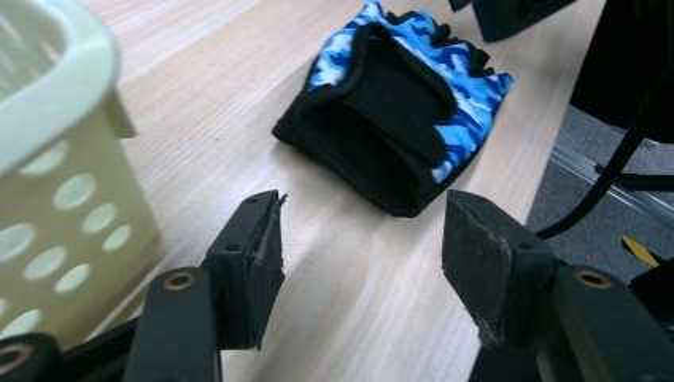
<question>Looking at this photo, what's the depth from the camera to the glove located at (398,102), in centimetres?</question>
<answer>About 14.8 centimetres.</answer>
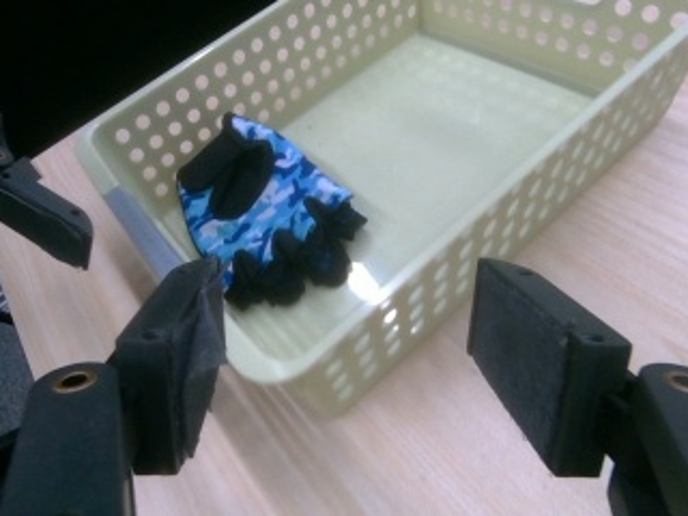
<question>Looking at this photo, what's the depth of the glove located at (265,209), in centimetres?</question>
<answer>About 27.0 centimetres.</answer>
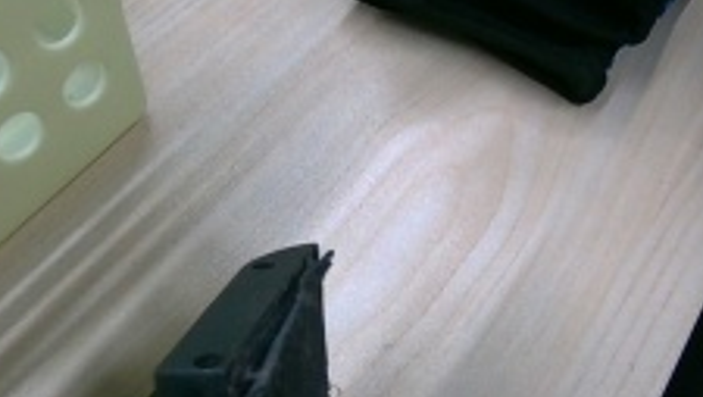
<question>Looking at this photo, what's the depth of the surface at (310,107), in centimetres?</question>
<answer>About 16.3 centimetres.</answer>
